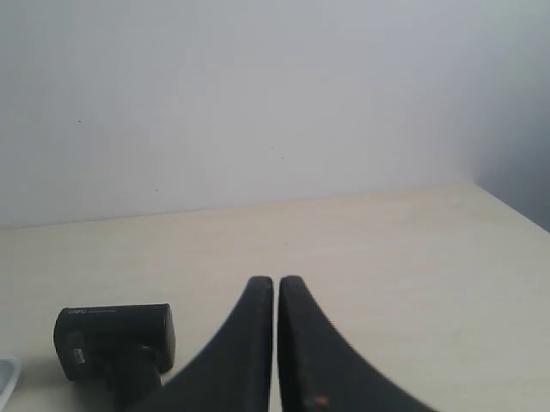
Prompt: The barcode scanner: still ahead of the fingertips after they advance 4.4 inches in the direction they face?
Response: Yes.

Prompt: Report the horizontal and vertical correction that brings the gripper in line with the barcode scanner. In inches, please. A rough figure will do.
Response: left: 5, then down: 7

